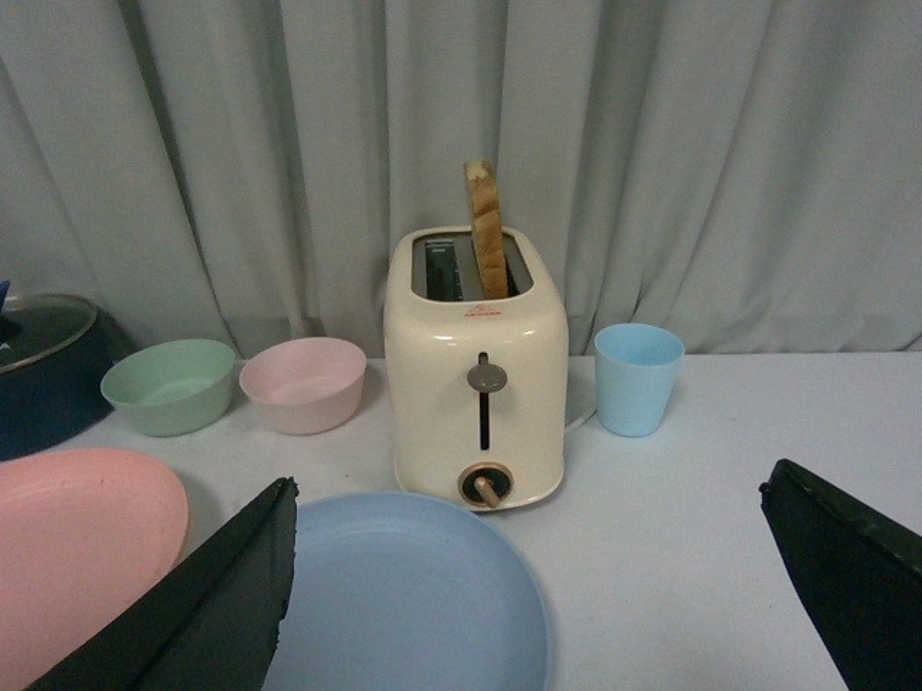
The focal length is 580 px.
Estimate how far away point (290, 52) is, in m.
0.44
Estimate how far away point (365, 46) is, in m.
0.45
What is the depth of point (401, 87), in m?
0.45
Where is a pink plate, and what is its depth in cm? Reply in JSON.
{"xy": [94, 518], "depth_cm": 43.5}
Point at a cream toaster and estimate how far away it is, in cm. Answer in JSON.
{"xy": [476, 363], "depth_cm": 36.9}
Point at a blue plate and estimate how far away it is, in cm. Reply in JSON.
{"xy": [414, 596], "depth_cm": 37.4}
